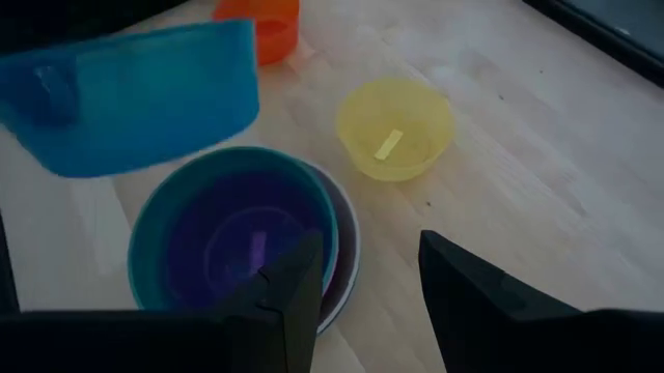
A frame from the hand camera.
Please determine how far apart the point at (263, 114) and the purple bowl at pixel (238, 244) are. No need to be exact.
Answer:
about 189mm
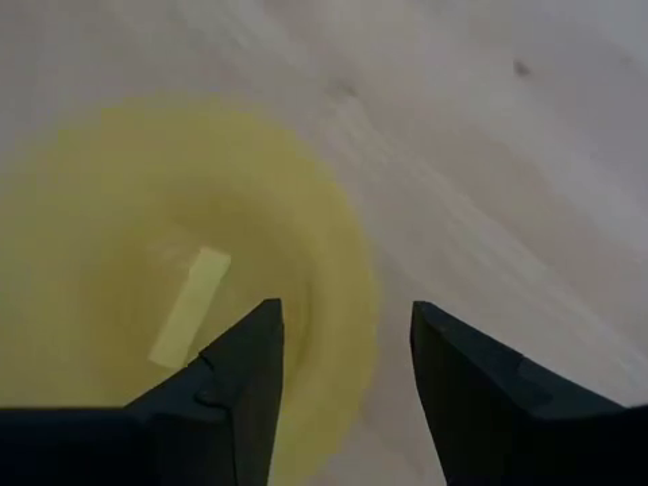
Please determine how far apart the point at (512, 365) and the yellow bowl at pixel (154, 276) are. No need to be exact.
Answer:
about 128mm
